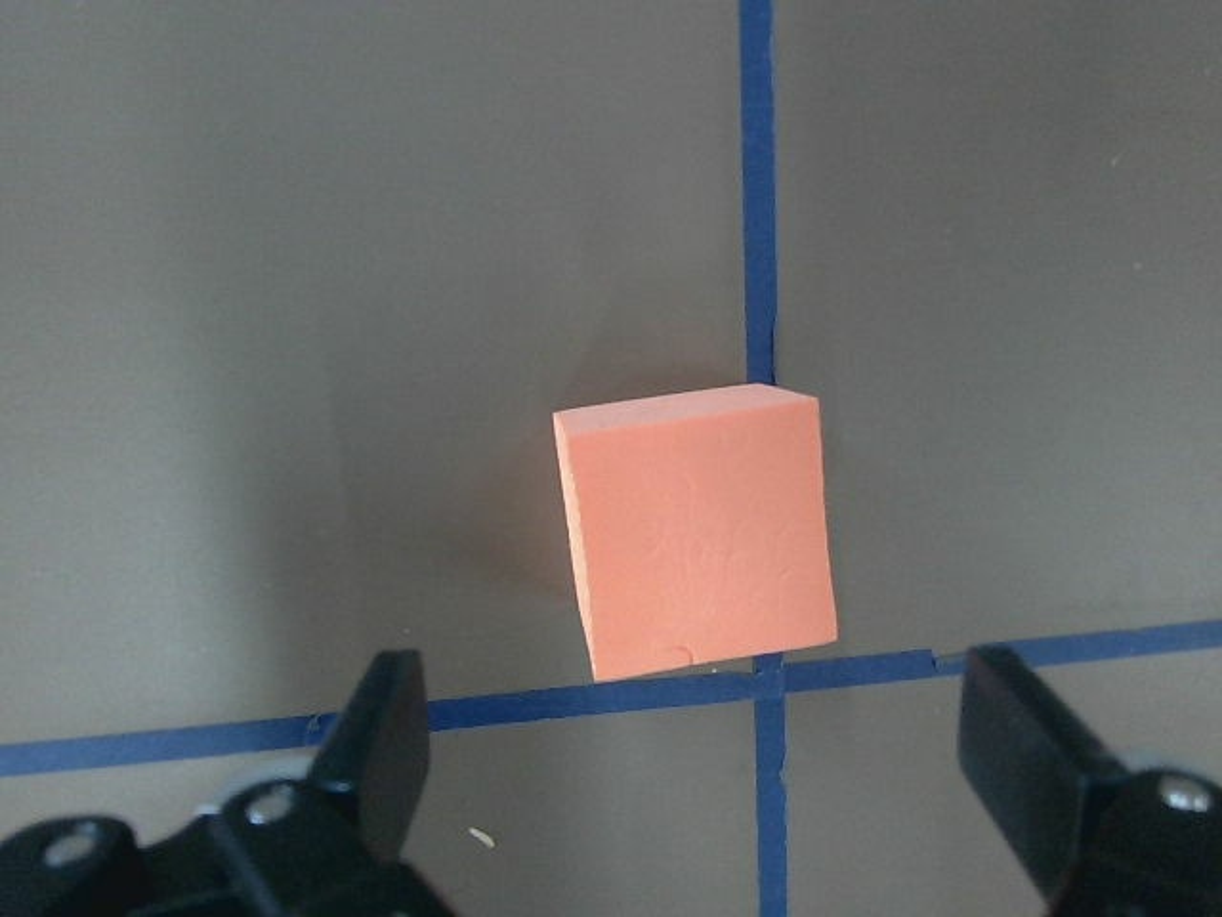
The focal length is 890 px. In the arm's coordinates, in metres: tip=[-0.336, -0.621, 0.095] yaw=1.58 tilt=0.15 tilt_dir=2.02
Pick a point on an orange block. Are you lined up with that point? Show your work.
Orange block: pixel (697, 533)
Going straight down, the gripper lands at: (647, 584)
Offset right in the image ≈ 0.012 m
Offset up in the image ≈ 0.012 m
Image right, in the arm's axes = (cos(yaw), sin(yaw)) = (cos(1.58), sin(1.58)) = (-0.009, 1.000)
Image up, in the arm's axes = (-sin(yaw), cos(yaw)) = (-1.000, -0.009)
Move = offset right · image right + offset up · image up = 0.012 · (-0.009, 1.000) + 0.012 · (-1.000, -0.009) = (-0.012, 0.012) m
Goal = tip + move = (-0.336, -0.621) + (-0.012, 0.012) = (-0.348, -0.609) m
Length of the move = √((-0.012)² + 0.012²) = 0.017 m
Lined up (within 0.02 m)? 0.017 < 0.02, so yes
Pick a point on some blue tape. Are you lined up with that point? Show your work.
Blue tape: pixel (758, 191)
Going straight down, the gripper lands at: (647, 584)
Offset right in the image ≈ 0.042 m
Offset up in the image ≈ 0.101 m
Image right, in the arm's axes = (cos(yaw), sin(yaw)) = (cos(1.58), sin(1.58)) = (-0.009, 1.000)
Image up, in the arm's axes = (-sin(yaw), cos(yaw)) = (-1.000, -0.009)
Move = offset right · image right + offset up · image up = 0.042 · (-0.009, 1.000) + 0.101 · (-1.000, -0.009) = (-0.101, 0.041) m
Goal = tip + move = (-0.336, -0.621) + (-0.101, 0.041) = (-0.437, -0.580) m
Length of the move = √((-0.101)² + 0.041²) = 0.109 m
Lined up (within 0.02 m)? 0.109 ≥ 0.02, so no
